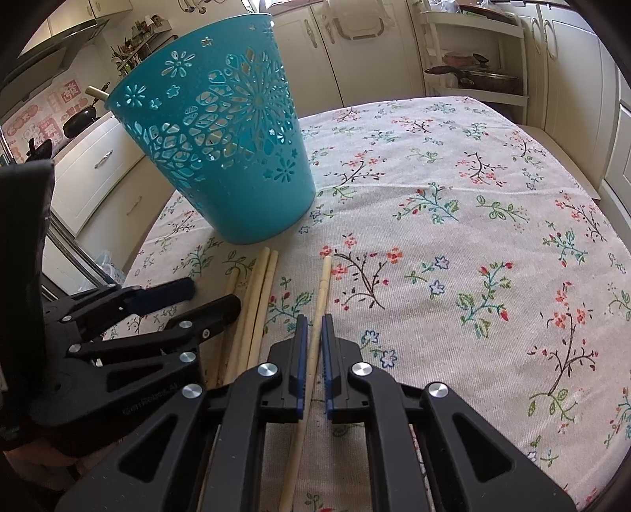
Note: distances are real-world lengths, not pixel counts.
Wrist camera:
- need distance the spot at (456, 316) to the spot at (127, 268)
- About 1395 mm.
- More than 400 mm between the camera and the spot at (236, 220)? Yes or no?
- No.
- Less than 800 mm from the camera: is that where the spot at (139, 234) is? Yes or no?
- No.
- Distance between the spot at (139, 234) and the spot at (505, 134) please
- About 1504 mm.
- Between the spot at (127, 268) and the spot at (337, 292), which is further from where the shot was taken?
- The spot at (127, 268).
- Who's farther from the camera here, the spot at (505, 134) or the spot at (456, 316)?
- The spot at (505, 134).
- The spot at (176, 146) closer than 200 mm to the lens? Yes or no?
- Yes.
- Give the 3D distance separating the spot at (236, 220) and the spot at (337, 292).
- About 92 mm.
